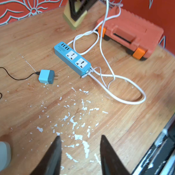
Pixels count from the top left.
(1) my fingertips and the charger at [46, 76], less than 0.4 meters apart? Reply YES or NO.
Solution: YES
